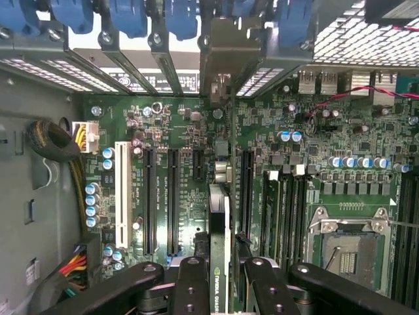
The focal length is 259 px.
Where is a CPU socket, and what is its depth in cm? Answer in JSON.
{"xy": [347, 253], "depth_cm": 22.9}
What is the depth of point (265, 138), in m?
0.22
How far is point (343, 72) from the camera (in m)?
0.19
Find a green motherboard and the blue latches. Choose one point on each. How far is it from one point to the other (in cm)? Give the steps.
Green motherboard: pixel (191, 131), depth ≈ 21.7 cm
Blue latches: pixel (180, 16), depth ≈ 9.3 cm
Difference in the image plane ≈ 2.8 cm
Depth difference = 21.7 − 9.3 = 12.4 cm
Straight-line distance = √(difference in the image plane² + depth difference²) = √(2.8² + 12.4²) = 12.7 cm
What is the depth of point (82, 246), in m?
0.20
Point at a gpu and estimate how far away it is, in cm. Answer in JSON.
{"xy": [219, 230], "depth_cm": 12.8}
